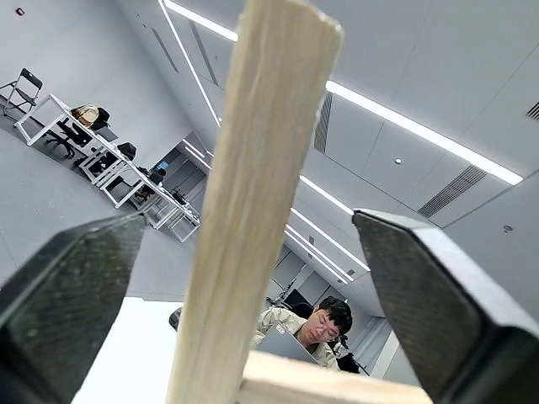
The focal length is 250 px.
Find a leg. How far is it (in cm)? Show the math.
Position in the image: (253, 194)
Edge pixels: (205, 195), (289, 212)
Apparent span = √((289 − 205)² + (212 − 195)²) = 86 px
True span ≈ 2.4 cm
Depth = focal length × true span ÷ apparent span = 250 × 2.4 ÷ 86 = 7.0 cm
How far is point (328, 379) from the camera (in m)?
0.10
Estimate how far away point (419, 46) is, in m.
1.67
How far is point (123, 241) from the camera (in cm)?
8.0
